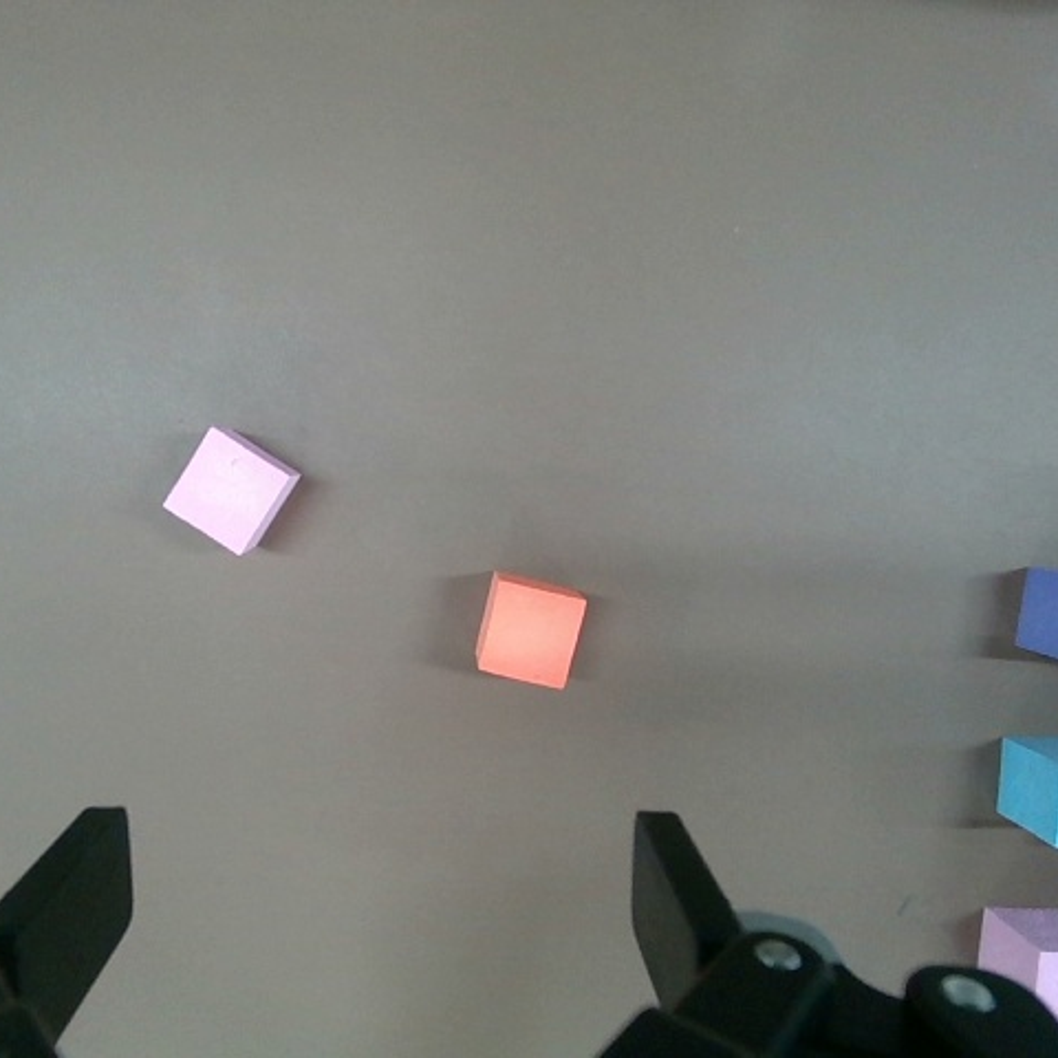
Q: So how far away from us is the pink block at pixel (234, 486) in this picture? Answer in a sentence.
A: It's about 55.8 cm away.
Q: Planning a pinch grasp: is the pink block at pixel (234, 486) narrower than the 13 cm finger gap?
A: Yes
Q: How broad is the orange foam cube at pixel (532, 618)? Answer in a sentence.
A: I'd estimate 6.4 cm.
